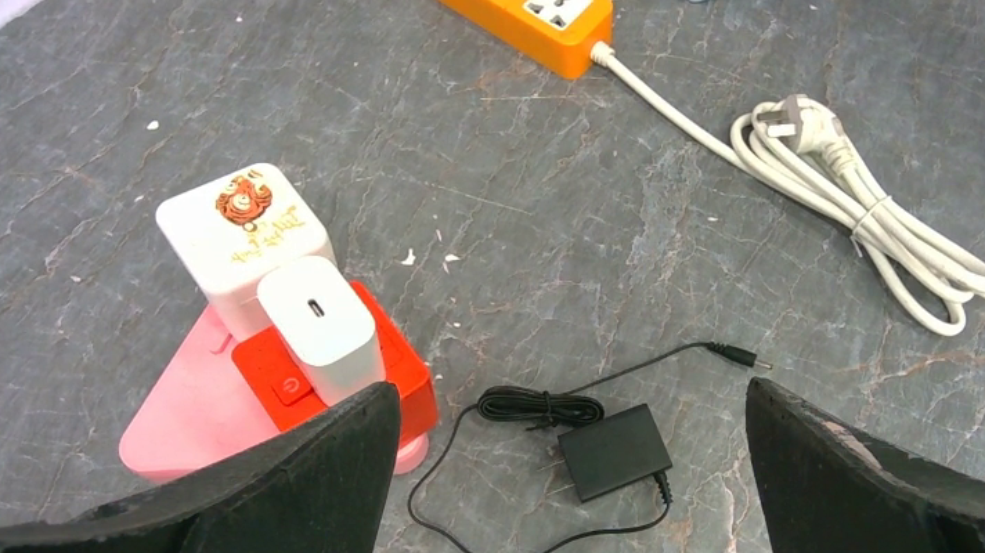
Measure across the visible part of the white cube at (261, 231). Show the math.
Actual size ~ 5.6 cm
Opposite edges: (194, 278), (304, 201)
Size in pixels = sqrt((304 - 194)**2 + (278 - 201)**2) = 134 px
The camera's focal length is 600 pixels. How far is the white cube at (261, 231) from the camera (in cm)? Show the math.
Depth = focal length * actual size / size in pixels = 600 * 5.6 / 134 = 25.1 cm
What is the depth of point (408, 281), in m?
0.350
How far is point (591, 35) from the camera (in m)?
0.380
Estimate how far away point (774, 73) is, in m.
0.401
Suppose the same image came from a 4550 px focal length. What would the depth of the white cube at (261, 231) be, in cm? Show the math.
Depth = focal length * actual size / size in pixels = 4550 * 5.6 / 134 = 190.1 cm
